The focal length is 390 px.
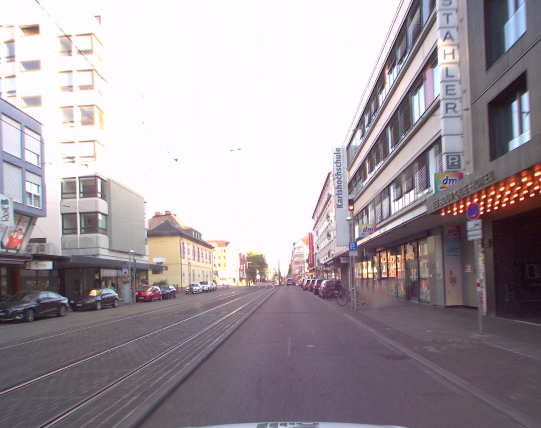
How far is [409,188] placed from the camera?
20.3 metres

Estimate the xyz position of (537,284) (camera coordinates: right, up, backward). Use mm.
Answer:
(8314, -2173, -11554)

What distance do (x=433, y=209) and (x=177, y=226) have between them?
56720mm

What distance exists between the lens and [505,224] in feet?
39.6

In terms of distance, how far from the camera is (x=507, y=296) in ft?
38.3

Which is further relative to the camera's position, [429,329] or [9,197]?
[9,197]

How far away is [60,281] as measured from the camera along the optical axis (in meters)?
34.5

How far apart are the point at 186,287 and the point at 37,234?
29.0 metres

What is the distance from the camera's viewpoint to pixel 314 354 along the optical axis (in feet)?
24.8

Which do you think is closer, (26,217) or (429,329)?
(429,329)

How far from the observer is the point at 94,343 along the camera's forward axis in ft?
31.4

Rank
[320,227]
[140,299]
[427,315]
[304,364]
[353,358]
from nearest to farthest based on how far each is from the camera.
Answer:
[304,364] → [353,358] → [427,315] → [140,299] → [320,227]

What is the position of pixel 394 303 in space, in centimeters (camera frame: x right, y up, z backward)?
(645, -461, -1933)

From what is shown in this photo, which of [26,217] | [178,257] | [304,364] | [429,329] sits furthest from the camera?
[178,257]

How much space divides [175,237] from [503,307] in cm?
5308

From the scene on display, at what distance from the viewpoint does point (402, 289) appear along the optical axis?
21.6 metres

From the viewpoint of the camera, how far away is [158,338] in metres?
9.97

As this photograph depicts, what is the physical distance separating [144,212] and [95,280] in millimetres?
12366

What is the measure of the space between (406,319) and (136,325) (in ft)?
31.7

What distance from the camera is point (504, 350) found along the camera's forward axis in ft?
23.3

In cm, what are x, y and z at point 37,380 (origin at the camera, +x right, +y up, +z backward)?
(-368, -260, -587)

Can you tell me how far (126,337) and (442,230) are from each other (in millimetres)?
12906

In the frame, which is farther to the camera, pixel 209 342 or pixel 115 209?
pixel 115 209
